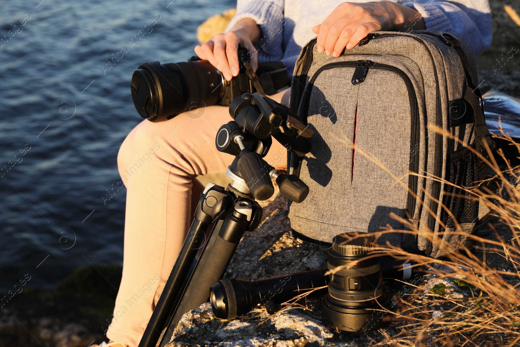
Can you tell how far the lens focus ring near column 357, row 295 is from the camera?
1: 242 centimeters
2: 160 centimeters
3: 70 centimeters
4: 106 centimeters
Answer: 4: 106 centimeters
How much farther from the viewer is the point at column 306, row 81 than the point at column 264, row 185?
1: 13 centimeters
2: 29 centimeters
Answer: 2: 29 centimeters
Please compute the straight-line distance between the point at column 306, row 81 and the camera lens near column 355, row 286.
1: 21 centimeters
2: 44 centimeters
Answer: 2: 44 centimeters
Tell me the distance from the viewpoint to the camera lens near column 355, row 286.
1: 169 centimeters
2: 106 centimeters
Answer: 2: 106 centimeters
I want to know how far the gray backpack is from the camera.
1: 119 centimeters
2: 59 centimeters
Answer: 1: 119 centimeters
